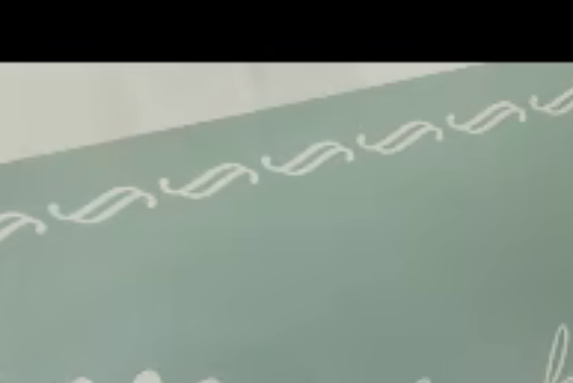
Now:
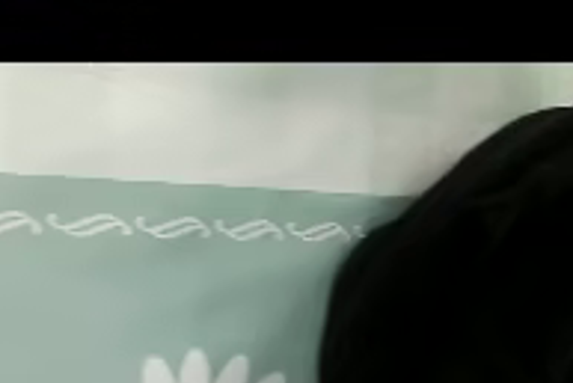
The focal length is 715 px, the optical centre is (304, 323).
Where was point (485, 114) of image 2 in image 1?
out of view
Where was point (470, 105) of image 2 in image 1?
out of view
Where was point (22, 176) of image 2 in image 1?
out of view
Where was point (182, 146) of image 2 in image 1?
out of view
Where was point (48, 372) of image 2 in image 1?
out of view
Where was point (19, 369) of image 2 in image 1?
out of view
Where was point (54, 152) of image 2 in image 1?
out of view
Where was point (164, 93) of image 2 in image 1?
out of view
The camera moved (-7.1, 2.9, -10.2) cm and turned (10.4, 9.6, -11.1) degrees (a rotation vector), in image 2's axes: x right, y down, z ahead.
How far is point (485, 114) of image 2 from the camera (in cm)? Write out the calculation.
In image 1: out of view, so can't triangulate
Depth by eye: about 36.2 cm
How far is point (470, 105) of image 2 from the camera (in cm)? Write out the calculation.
In image 1: out of view, so can't triangulate
Depth by eye: about 35.8 cm
